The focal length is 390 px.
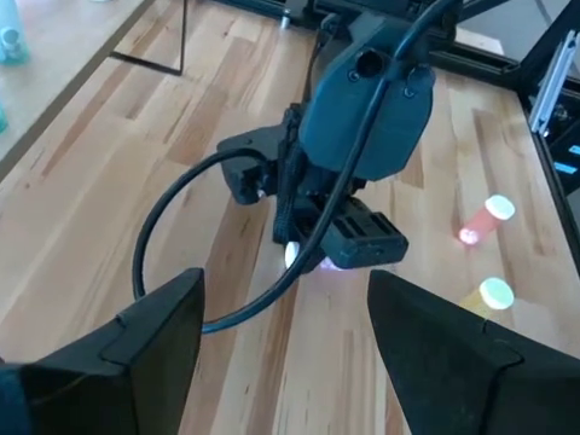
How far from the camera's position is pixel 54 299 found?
0.996 ft

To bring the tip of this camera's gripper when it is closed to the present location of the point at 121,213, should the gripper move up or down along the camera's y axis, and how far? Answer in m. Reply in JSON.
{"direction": "up", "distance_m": 0.024}

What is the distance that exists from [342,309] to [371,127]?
0.21 m

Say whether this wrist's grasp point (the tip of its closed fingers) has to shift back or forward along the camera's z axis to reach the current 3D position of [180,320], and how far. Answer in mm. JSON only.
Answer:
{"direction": "back", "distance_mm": 32}

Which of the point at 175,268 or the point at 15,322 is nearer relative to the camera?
the point at 15,322

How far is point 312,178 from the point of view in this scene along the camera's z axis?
0.26 m

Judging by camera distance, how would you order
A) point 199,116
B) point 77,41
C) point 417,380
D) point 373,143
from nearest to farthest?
point 417,380, point 373,143, point 77,41, point 199,116

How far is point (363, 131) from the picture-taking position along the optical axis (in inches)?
8.05

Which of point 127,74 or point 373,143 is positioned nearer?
point 373,143

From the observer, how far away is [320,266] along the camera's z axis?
1.269ft

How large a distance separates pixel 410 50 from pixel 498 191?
0.40m

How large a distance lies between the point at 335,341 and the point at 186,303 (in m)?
0.29

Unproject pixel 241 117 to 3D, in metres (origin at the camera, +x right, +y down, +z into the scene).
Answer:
(-0.063, -0.126, 0.494)

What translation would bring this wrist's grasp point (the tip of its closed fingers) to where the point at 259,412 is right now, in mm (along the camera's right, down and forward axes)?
(-25, 129, 185)

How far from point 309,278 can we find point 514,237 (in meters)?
0.27

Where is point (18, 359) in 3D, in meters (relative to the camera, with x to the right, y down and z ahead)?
(-0.201, 0.105, 0.271)

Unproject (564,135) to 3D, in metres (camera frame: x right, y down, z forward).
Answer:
(0.495, -0.148, 0.744)

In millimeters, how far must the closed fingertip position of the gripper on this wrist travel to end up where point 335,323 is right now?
261

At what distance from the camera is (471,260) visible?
443 millimetres

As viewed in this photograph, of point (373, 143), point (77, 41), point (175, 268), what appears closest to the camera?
point (373, 143)

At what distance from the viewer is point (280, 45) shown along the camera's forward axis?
2.029 feet

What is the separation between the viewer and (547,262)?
47.0 centimetres

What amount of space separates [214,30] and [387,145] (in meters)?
0.49

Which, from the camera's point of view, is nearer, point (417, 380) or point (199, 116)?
point (417, 380)

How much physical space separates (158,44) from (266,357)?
45.8 centimetres

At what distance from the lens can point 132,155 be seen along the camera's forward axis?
0.41 m

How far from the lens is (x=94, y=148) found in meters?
0.41
